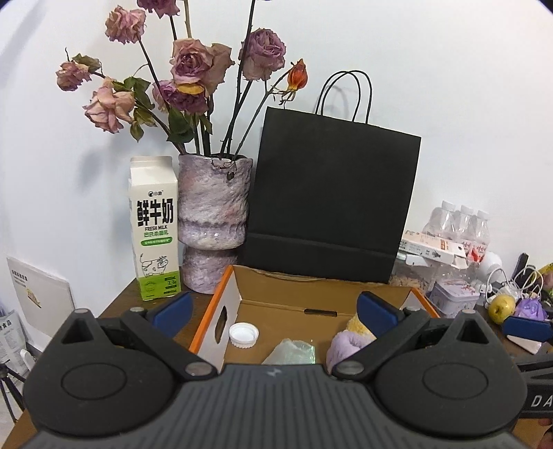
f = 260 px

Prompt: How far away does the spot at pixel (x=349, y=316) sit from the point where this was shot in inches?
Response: approximately 16.9 inches

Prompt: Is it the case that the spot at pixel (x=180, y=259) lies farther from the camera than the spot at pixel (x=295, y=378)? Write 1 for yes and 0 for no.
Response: 1

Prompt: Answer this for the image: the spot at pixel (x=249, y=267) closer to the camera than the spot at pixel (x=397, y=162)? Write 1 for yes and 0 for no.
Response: 0

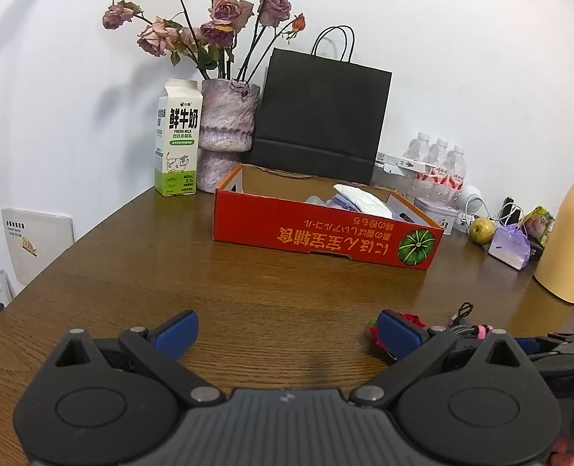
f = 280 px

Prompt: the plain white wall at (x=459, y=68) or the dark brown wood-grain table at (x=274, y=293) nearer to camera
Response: the dark brown wood-grain table

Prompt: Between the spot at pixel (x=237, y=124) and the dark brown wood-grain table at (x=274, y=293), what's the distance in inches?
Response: approximately 14.7 inches

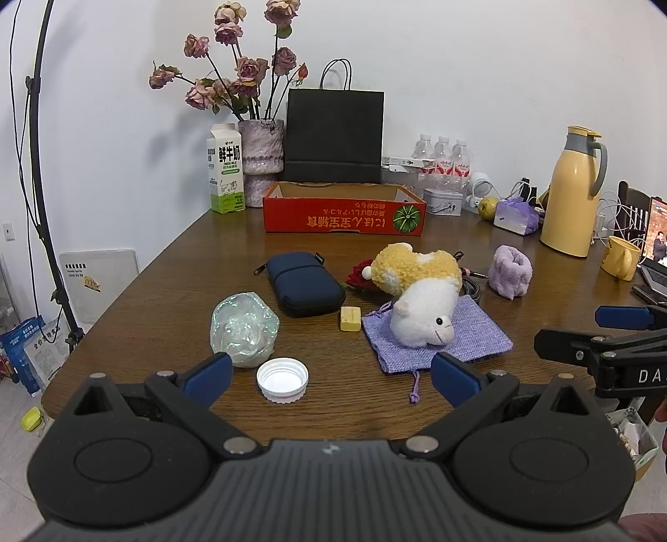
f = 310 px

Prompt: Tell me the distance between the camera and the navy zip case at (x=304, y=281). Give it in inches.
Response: approximately 14.4 inches

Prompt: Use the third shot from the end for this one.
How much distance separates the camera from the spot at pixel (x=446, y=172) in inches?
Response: approximately 18.6 inches

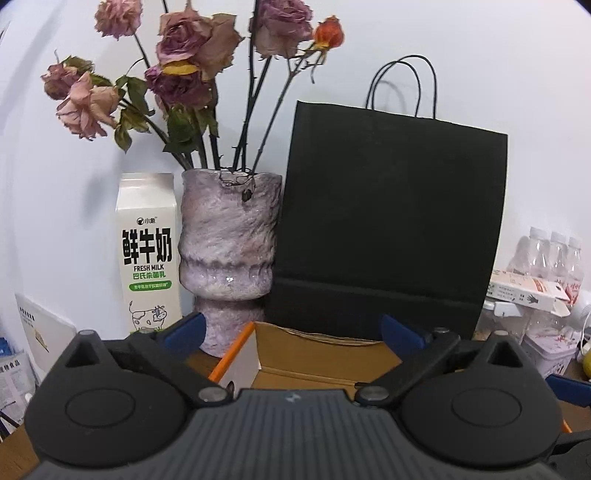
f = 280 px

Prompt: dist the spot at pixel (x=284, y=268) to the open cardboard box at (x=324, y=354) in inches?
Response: approximately 4.4 inches

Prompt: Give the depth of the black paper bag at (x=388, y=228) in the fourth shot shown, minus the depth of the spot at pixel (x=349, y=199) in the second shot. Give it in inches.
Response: -5.7 inches

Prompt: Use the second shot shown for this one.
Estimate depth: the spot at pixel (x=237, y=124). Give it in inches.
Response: approximately 20.6 inches

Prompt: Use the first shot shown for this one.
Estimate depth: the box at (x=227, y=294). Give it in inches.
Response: approximately 14.5 inches

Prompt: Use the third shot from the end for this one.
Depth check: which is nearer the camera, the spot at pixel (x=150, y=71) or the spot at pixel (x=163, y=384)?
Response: the spot at pixel (x=163, y=384)

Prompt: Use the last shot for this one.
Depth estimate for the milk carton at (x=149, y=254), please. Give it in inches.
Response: approximately 11.0 inches

